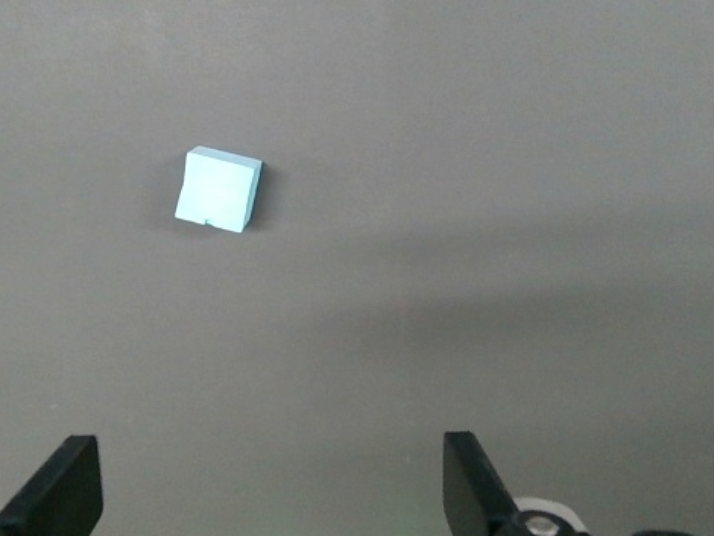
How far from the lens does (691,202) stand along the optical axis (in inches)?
23.66

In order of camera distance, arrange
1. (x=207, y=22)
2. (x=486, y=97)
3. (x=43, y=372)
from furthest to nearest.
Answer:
(x=43, y=372)
(x=486, y=97)
(x=207, y=22)

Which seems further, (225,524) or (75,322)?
(225,524)

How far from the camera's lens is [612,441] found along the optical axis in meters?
0.67

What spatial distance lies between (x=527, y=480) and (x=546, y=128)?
384 mm

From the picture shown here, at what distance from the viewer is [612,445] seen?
0.67 meters

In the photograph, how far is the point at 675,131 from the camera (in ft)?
1.90

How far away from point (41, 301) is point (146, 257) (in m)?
0.12

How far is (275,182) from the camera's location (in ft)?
1.86

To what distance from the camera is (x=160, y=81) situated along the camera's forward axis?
0.53 metres

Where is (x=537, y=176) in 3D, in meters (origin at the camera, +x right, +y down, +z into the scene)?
(0.174, -0.089, 0.583)

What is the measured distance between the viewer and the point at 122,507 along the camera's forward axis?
655mm

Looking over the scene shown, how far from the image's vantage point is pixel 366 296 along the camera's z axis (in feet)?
1.99

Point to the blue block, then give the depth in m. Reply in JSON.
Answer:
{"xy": [216, 190], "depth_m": 0.509}

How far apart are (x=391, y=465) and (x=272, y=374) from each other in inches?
6.65

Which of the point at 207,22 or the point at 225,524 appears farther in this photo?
the point at 225,524

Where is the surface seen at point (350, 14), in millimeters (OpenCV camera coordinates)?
(-7, -232, 530)

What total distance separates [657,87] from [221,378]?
20.34 inches
